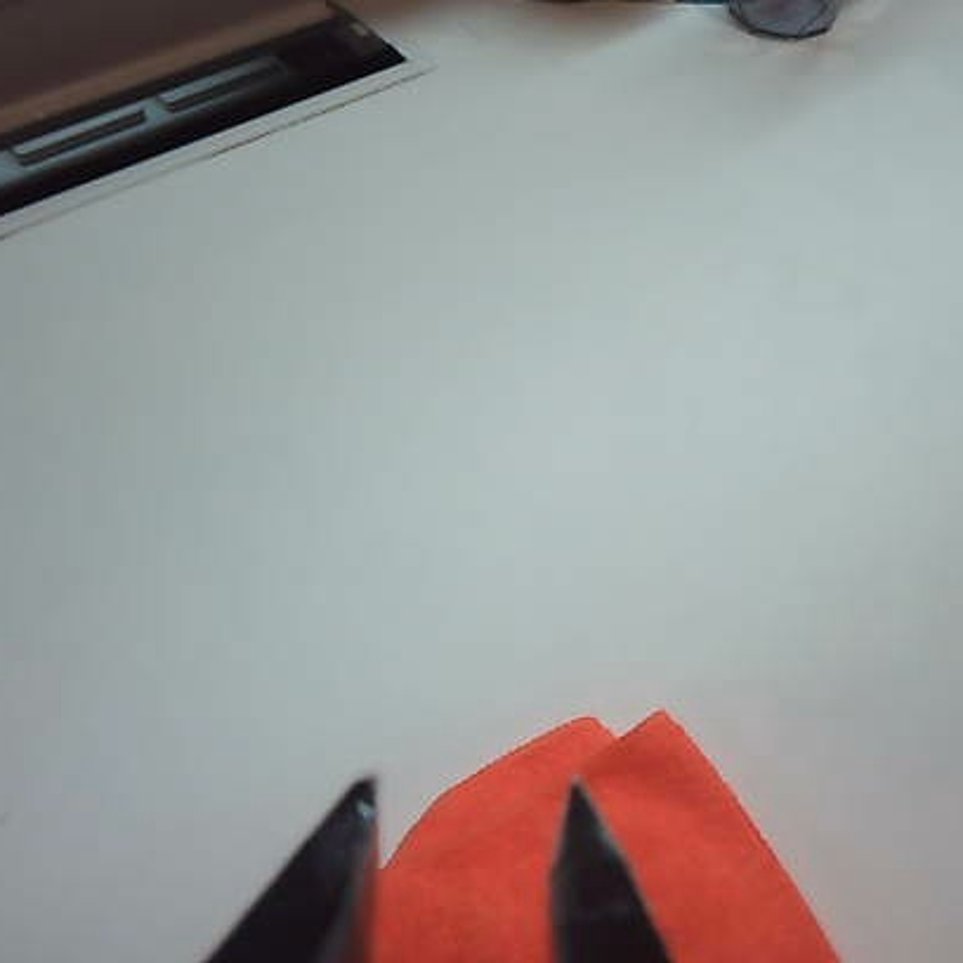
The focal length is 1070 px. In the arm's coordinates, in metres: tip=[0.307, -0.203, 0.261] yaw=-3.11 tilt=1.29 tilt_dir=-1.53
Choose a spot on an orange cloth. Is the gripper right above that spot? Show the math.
Orange cloth: at (683, 869)
Going straight down, the gripper lands: below the picture
Gap right in the picture ~ 0.030 m
Gap up in the picture ~ 0.074 m
Picture right, in the arm's axes = (cos(yaw), sin(yaw)) = (cos(-3.11), sin(-3.11)) = (-1.000, -0.032)
Picture up, in the arm's axes = (-sin(yaw), cos(yaw)) = (0.032, -1.000)
Move = gap right * picture right + gap up * picture up = 0.030 * (-1.000, -0.032) + 0.074 * (0.032, -1.000) = (-0.028, -0.075) m
Target = tip + move = (0.307, -0.203) + (-0.028, -0.075) = (0.279, -0.278) m
Length of the move = sqrt((-0.028)**2 + (-0.075)**2) = 0.080 m
Lined up (within 0.02 m)? 0.080 >= 0.02, so no
